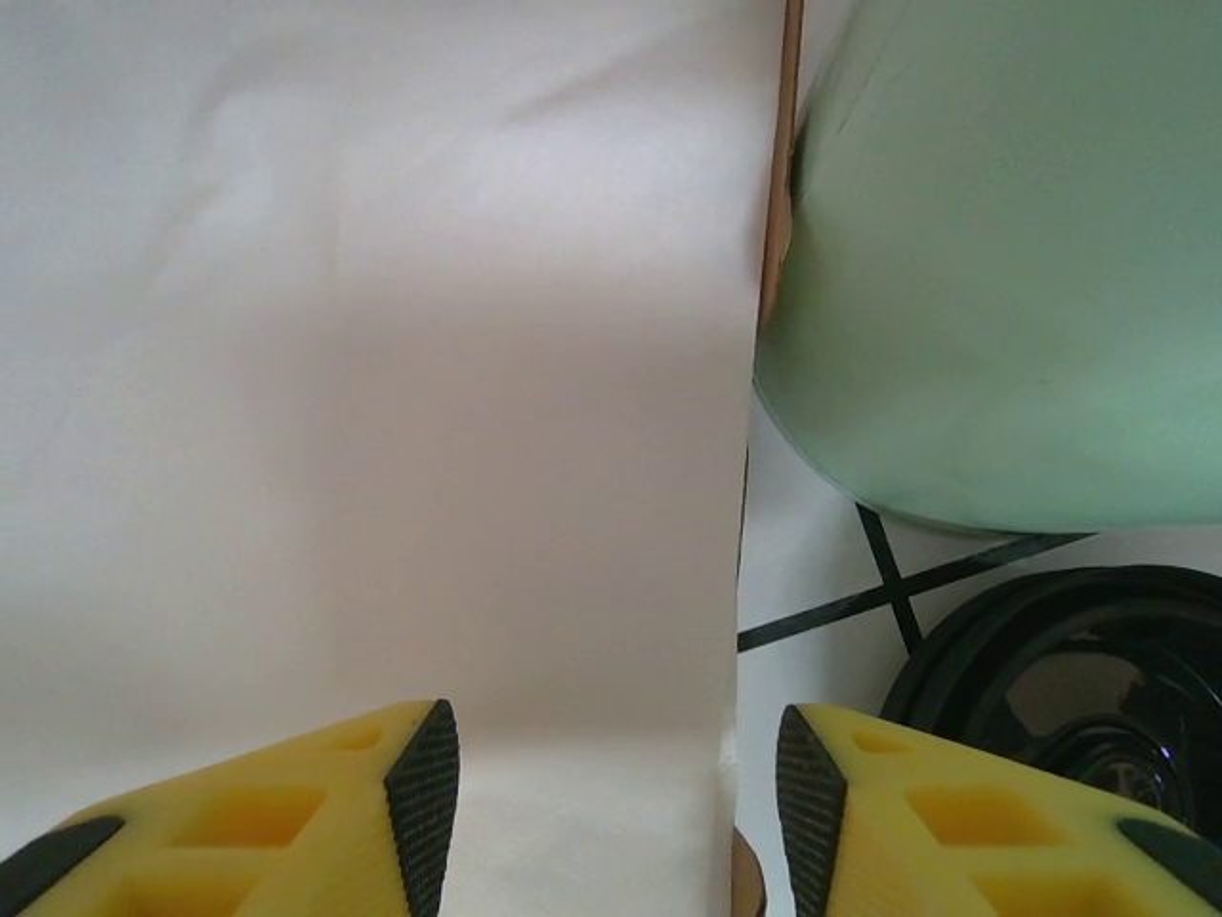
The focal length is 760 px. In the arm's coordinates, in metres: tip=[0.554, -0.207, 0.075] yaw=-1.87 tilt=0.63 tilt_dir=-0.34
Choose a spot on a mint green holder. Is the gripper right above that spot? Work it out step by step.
Mint green holder: pixel (990, 348)
Where the gripper would land: (615, 723)
Error right in the picture ≈ 0.038 m
Error up in the picture ≈ 0.043 m
Picture right, in the arm's axes = (cos(yaw), sin(yaw)) = (cos(-1.87), sin(-1.87)) = (-0.295, -0.956)
Picture up, in the arm's axes = (-sin(yaw), cos(yaw)) = (0.956, -0.295)
Move = error right · picture right + error up · picture up = 0.038 · (-0.295, -0.956) + 0.043 · (0.956, -0.295) = (0.030, -0.049) m
New position = tip + move = (0.554, -0.207) + (0.030, -0.049) = (0.584, -0.256) m
Length of the move = √(0.030² + (-0.049)²) = 0.057 m
Lined up (within 0.02 m)? 0.057 ≥ 0.02, so no
